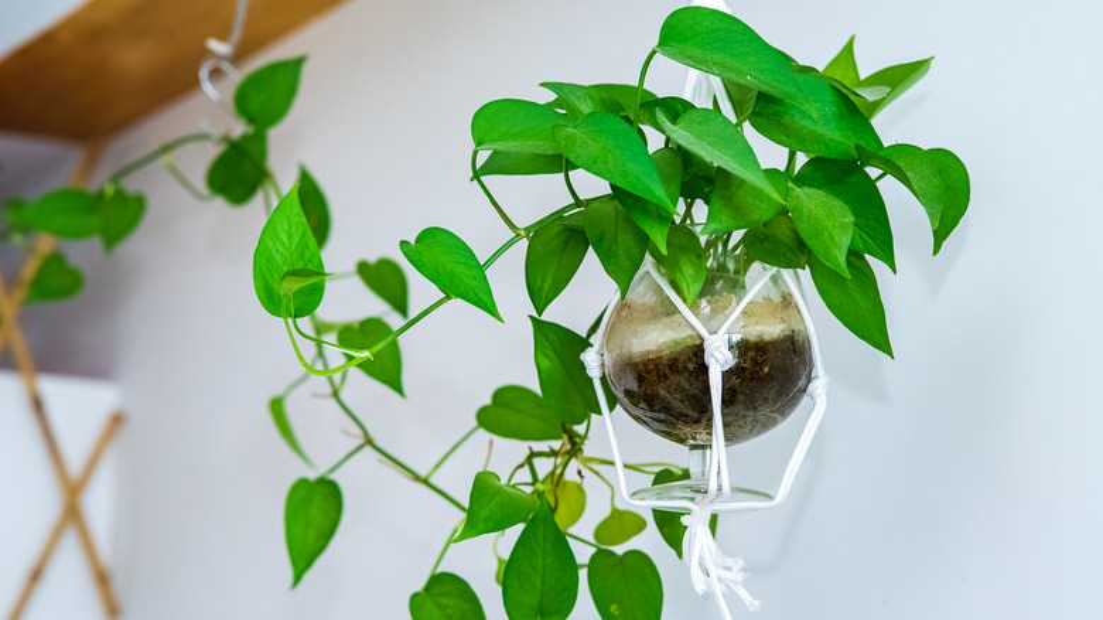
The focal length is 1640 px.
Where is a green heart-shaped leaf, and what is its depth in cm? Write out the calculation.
Location: (727, 51)
Edge pixels: (663, 21), (803, 94)
Size in pixels = sqrt((803 - 663)^2 + (94 - 21)^2) = 158 px
Physical size ≈ 8.6 cm
Depth = focal length * physical size / size in pixels = 1640 * 8.6 / 158 = 89.3 cm
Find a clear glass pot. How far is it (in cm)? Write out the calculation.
Location: (682, 368)
Edge pixels: (605, 371), (809, 351)
Size in pixels = sqrt((809 - 605)^2 + (371 - 351)^2) = 205 px
Physical size ≈ 12.0 cm
Depth = focal length * physical size / size in pixels = 1640 * 12.0 / 205 = 96.0 cm
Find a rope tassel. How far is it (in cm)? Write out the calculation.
Location: (713, 564)
Edge pixels: (685, 515), (748, 610)
Size in pixels = sqrt((748 - 685)^2 + (610 - 515)^2) = 114 px
Physical size ≈ 6.7 cm
Depth = focal length * physical size / size in pixels = 1640 * 6.7 / 114 = 96.4 cm
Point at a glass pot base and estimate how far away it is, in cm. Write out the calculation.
Location: (692, 493)
Edge pixels: (632, 493), (772, 497)
Size in pixels = sqrt((772 - 632)^2 + (497 - 493)^2) = 140 px
Physical size ≈ 8.3 cm
Depth = focal length * physical size / size in pixels = 1640 * 8.3 / 140 = 97.2 cm
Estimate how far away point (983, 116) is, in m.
1.140
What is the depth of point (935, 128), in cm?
116.8
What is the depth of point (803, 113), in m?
0.937
